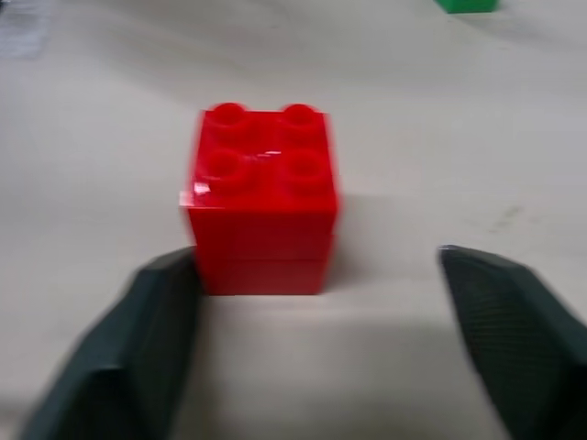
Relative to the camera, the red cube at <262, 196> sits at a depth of 7.4 cm.
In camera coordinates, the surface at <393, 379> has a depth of 8.2 cm.
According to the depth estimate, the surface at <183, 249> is 9.2 cm from the camera.
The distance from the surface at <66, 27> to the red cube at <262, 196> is 17.2 cm.
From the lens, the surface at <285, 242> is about 7.9 cm away.
